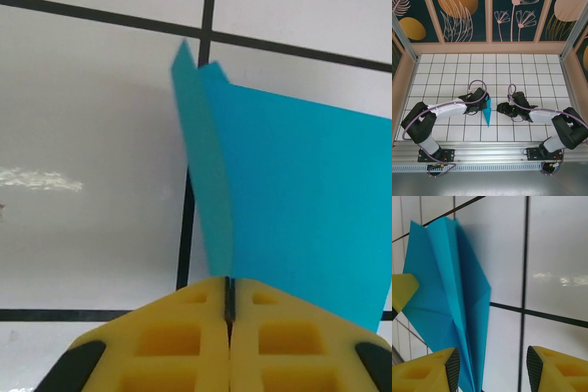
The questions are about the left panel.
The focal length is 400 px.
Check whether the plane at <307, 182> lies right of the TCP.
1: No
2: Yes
2
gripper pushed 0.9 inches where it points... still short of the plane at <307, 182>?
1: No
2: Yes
2
